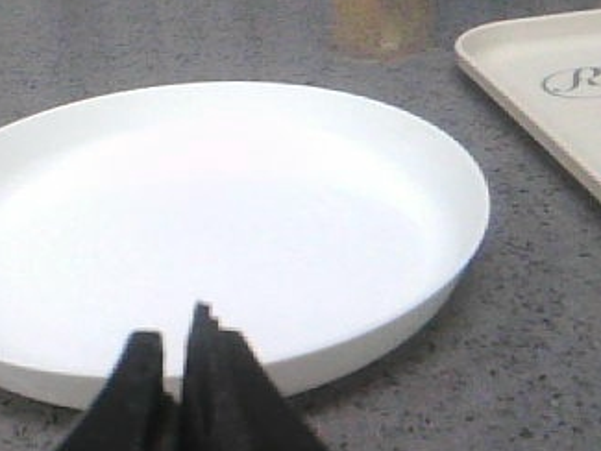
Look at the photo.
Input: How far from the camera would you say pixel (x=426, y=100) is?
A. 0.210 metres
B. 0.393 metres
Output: B.
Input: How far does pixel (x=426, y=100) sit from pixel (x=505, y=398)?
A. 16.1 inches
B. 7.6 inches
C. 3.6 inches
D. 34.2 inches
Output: B.
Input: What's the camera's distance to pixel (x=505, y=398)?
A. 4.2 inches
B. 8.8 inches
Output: B.
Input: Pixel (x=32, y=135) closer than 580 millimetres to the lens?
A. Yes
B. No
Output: A.
